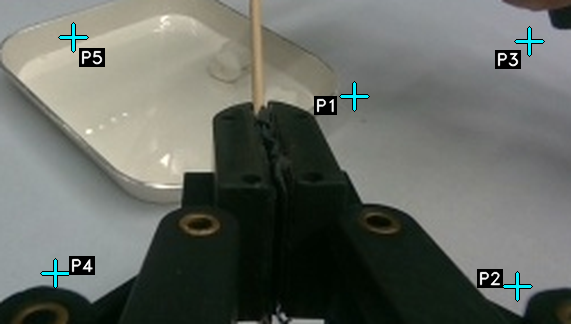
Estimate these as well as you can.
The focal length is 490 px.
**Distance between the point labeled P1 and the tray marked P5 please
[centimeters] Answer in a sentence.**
The real-world distance between the point labeled P1 and the tray marked P5 is approximately 17.7 cm.

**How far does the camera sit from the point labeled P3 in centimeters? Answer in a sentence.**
The range from the camera to the point labeled P3 is 41.5 cm.

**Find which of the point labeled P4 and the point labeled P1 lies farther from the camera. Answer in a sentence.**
In terms of distance to the camera, between the point labeled P4 and the point labeled P1 the larger belongs to the point labeled P1.

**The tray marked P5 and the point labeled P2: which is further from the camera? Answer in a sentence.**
In terms of distance to the camera, between the tray marked P5 and the point labeled P2 the larger belongs to the tray marked P5.

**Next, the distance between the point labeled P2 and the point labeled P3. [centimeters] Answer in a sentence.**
The point labeled P2 and the point labeled P3 are 25.3 cm apart.

